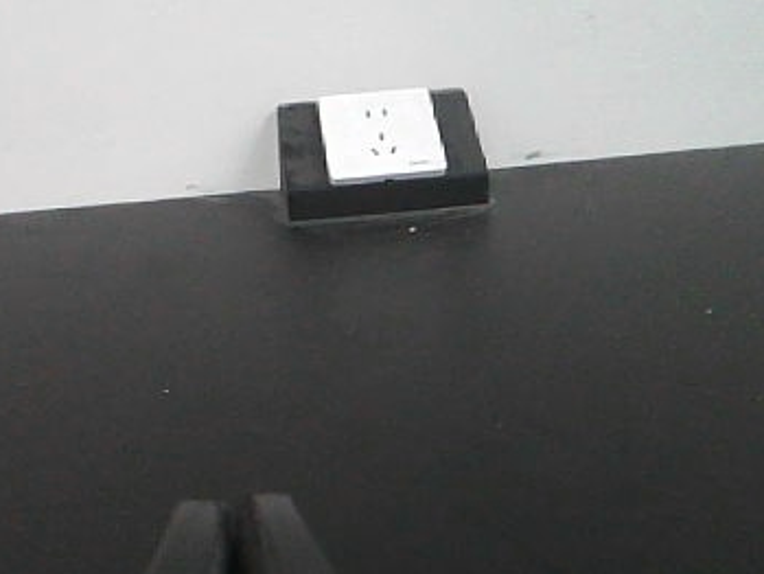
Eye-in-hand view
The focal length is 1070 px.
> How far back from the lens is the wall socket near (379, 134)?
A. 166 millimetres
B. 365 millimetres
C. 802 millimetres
C. 802 millimetres
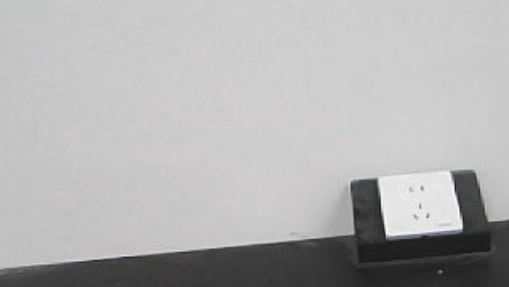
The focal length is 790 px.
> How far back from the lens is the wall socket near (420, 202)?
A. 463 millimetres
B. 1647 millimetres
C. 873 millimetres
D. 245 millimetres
C. 873 millimetres
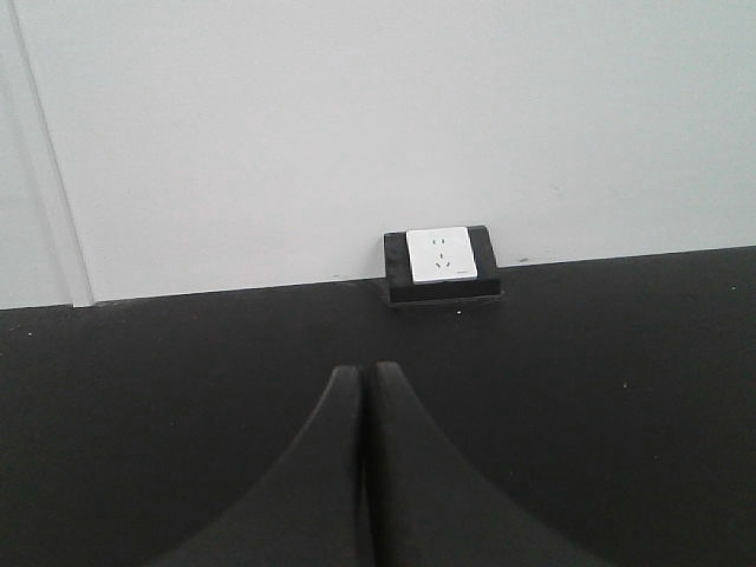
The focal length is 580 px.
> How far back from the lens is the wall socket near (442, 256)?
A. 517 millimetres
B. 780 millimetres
B. 780 millimetres
